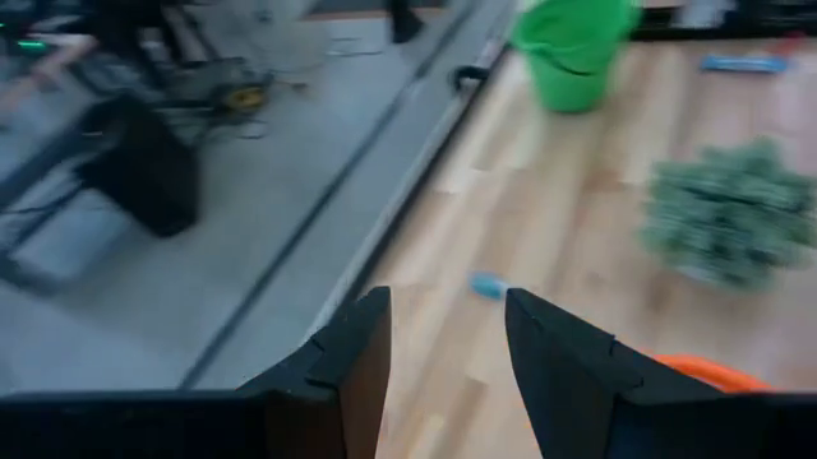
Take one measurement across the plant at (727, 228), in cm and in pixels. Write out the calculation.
Real size ≈ 12.4 cm
Opposite edges: (726, 150), (729, 285)
Size in the image = sqrt((729 - 726)^2 + (285 - 150)^2) = 135 px
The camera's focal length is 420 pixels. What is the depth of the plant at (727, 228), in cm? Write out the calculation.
Depth = focal length * real size / size in the image = 420 * 12.4 / 135 = 38.6 cm
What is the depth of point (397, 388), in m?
0.484
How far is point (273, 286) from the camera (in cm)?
181.7
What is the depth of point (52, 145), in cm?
217.8
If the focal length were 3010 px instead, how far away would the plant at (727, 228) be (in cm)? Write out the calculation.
Depth = focal length * real size / size in the image = 3010 * 12.4 / 135 = 276.5 cm
